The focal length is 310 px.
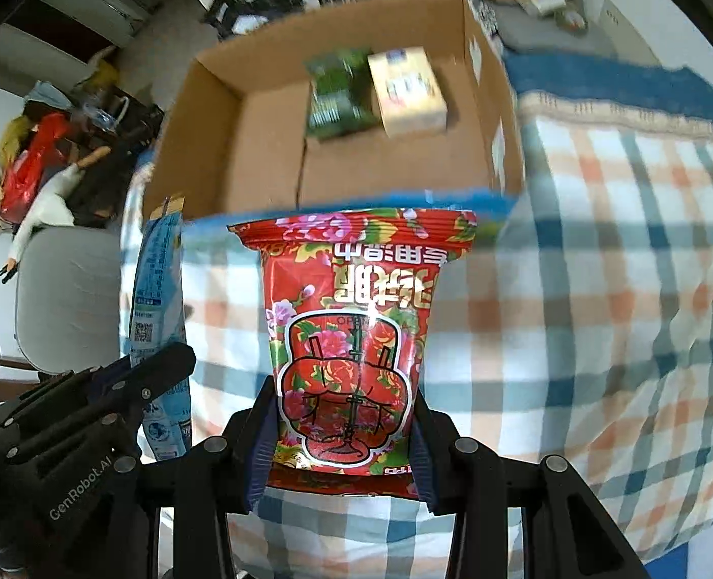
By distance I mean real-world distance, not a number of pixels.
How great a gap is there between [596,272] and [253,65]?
0.469m

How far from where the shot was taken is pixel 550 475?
6.2 centimetres

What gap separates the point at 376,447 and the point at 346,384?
0.028m

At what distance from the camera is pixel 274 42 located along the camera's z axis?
287mm

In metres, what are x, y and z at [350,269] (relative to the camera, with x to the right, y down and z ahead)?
(-0.002, -0.006, 0.098)

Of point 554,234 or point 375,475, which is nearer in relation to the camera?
point 375,475

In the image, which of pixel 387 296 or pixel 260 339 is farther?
pixel 260 339

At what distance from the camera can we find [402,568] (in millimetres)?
249

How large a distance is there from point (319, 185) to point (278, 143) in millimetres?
91

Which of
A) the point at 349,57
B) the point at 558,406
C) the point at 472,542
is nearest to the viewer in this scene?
the point at 472,542

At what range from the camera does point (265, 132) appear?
1.187 ft

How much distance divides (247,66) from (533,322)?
1.486 feet

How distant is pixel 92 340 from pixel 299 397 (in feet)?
2.721

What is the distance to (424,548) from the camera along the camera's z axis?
0.248m

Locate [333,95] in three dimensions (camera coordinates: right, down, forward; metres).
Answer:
(-0.022, -0.212, 0.294)

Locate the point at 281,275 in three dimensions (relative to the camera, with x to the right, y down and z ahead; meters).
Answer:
(-0.024, -0.005, 0.099)

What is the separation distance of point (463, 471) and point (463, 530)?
0.068 ft

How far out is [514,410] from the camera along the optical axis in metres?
0.252

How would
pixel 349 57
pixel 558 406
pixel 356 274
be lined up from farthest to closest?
pixel 349 57
pixel 558 406
pixel 356 274

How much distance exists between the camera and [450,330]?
0.912ft

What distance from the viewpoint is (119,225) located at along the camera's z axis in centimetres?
151.5

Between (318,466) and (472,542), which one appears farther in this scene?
(318,466)

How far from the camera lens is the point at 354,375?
0.102 m
